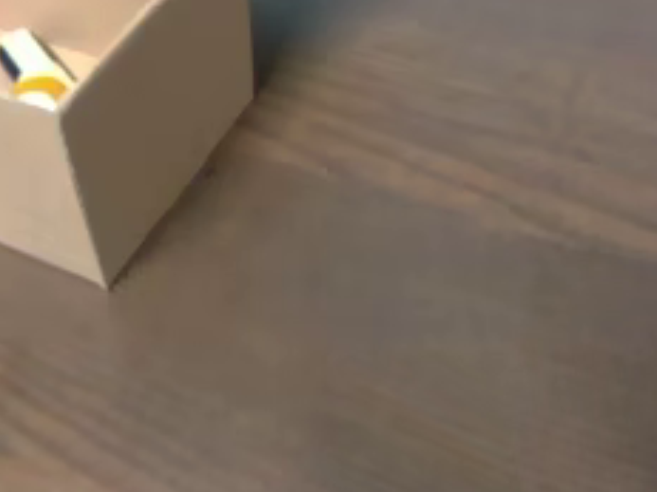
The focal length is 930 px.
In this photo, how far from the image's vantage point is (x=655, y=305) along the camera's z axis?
38.4 centimetres

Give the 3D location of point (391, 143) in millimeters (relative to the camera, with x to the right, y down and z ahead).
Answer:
(26, -46, 443)

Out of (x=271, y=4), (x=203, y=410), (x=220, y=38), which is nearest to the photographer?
(x=203, y=410)

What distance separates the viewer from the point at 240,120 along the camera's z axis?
452mm

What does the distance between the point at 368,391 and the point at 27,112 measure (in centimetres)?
16.2

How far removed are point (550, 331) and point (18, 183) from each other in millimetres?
214

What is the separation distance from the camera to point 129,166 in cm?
36.7

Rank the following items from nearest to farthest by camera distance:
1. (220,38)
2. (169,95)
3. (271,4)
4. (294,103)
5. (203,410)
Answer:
(203,410), (169,95), (220,38), (294,103), (271,4)

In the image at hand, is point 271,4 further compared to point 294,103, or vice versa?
point 271,4

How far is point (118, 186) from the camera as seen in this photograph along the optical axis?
364 mm

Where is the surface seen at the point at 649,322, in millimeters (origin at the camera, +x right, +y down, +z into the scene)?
(118, 30, 378)

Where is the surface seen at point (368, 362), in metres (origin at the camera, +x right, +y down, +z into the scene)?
(0.014, 0.045, 0.363)

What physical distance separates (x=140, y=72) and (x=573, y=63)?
0.223 metres

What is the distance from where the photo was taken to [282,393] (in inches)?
13.91

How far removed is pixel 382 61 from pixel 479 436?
21.2 cm

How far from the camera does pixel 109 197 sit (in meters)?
0.360

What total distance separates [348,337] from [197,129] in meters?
0.118

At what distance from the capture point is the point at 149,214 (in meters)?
0.397

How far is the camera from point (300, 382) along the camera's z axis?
35.6 cm

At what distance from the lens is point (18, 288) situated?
384 millimetres

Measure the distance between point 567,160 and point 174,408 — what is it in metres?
0.207

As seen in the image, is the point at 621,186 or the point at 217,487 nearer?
the point at 217,487

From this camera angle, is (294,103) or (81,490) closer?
(81,490)
